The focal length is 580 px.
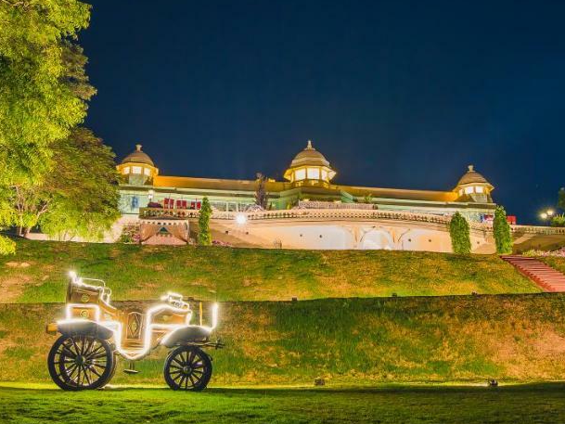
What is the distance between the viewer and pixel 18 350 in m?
21.7

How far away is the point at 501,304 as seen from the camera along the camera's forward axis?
86.3ft

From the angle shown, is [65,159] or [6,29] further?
[65,159]

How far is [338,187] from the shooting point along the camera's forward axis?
7919cm

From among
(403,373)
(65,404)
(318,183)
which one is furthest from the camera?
(318,183)

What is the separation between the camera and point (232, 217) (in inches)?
2181

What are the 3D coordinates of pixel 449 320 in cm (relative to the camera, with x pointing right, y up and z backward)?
(716, -466, -2505)

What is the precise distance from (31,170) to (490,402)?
12.4m

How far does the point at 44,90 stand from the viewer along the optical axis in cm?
1446

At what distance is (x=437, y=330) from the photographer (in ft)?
80.0

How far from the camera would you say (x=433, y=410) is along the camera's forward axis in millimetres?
11226

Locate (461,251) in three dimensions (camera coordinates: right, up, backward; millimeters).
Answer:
(14706, -3281, -47969)

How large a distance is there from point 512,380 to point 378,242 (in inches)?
1397

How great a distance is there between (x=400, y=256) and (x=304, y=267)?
274 inches

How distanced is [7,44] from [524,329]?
72.0 ft

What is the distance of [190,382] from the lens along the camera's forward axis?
1283cm

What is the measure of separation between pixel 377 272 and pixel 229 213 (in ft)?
75.4

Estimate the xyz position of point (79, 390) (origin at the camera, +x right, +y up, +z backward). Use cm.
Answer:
(-429, -376, -1224)

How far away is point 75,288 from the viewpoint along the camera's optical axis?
11.7 metres

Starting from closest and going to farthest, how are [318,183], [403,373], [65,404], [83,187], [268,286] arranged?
[65,404] → [403,373] → [268,286] → [83,187] → [318,183]

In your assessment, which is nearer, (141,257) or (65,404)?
(65,404)

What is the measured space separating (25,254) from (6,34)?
22.1 m

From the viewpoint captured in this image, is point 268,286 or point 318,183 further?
point 318,183
